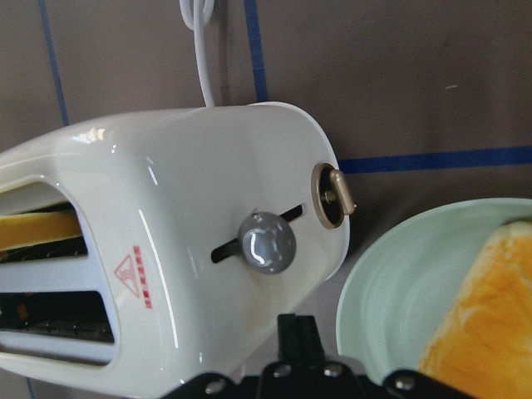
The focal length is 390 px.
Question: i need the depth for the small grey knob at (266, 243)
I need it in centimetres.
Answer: 14.3

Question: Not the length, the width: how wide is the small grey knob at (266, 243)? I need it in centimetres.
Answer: 2.1

